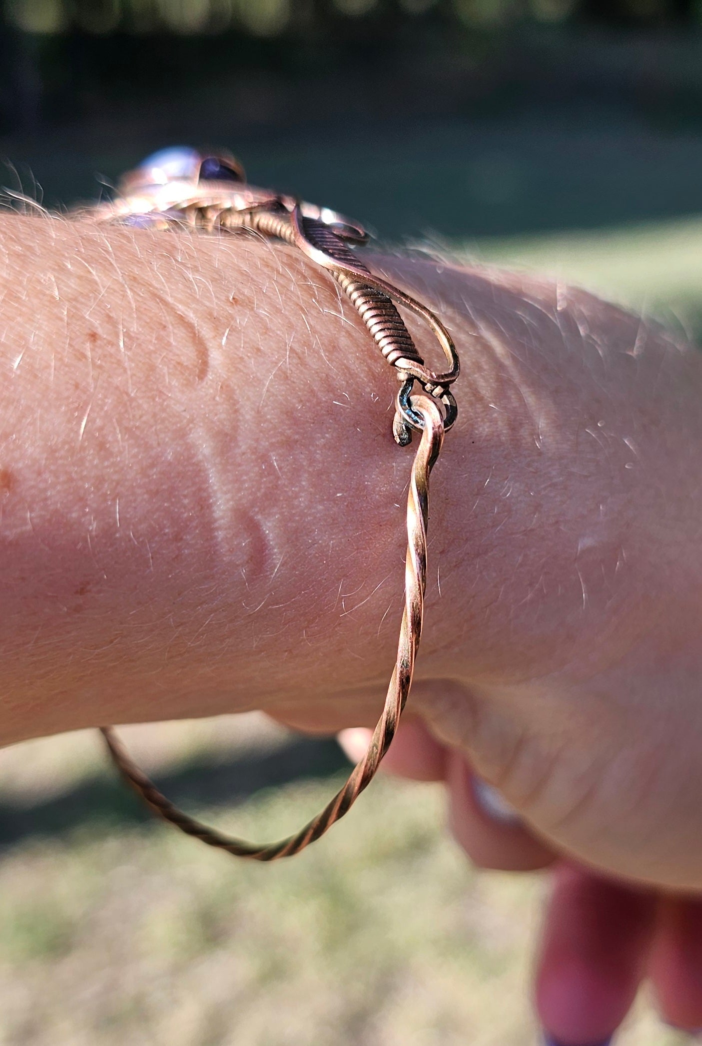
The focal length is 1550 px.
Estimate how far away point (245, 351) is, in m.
0.119
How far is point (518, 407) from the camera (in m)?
0.128
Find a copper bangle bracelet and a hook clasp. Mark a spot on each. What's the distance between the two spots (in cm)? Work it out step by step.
Copper bangle bracelet: at (376, 305), depth: about 12.2 cm
Hook clasp: at (413, 415), depth: about 11.7 cm
Gap across the image: about 0.9 cm
Depth gap = 12.2 - 11.7 = 0.5 cm
Total distance = sqrt(gap across the image^2 + depth gap^2) = sqrt(0.9^2 + 0.5^2) = 1.0 cm
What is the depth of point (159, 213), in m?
0.138
